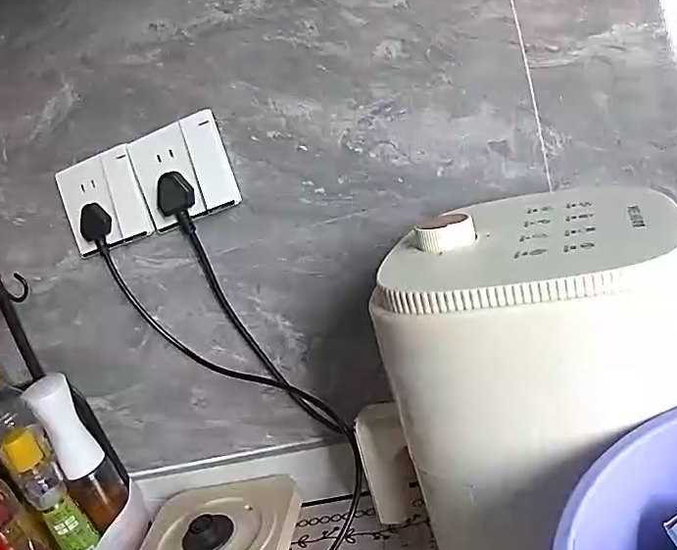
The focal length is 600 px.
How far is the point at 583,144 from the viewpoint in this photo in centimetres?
46.9

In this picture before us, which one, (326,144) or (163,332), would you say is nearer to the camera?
(326,144)

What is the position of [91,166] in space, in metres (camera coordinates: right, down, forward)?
(-0.234, -0.110, 0.532)

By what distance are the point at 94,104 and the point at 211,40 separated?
12.6 cm

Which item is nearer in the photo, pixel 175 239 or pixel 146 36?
pixel 146 36

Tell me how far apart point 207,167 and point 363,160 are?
135mm

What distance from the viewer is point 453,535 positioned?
1.196 feet

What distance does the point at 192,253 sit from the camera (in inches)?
21.77

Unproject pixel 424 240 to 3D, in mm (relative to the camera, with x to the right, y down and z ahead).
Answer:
(53, -22, 375)

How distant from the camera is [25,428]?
533mm

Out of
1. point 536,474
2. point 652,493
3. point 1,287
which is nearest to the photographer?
point 652,493

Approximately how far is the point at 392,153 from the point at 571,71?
0.539ft

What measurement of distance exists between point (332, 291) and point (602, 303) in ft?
1.003

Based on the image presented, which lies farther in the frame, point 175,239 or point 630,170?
point 175,239

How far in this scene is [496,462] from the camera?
1.033 ft

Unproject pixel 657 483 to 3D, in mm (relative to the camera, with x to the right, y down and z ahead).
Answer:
(165, 105, 266)

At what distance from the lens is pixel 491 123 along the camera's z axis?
0.478m

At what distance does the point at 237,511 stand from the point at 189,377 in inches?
5.61

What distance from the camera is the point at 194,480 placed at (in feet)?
2.061

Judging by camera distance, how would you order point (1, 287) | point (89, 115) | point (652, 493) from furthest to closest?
point (1, 287) → point (89, 115) → point (652, 493)

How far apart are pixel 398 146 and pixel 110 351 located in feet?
1.169

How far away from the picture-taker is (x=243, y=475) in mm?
613

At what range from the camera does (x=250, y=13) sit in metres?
0.476
